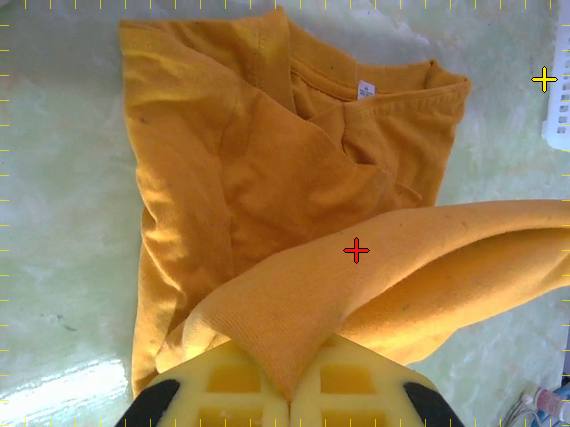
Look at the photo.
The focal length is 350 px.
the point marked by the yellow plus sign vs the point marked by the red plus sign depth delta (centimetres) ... 26.6
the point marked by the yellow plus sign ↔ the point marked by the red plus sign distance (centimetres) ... 39.5
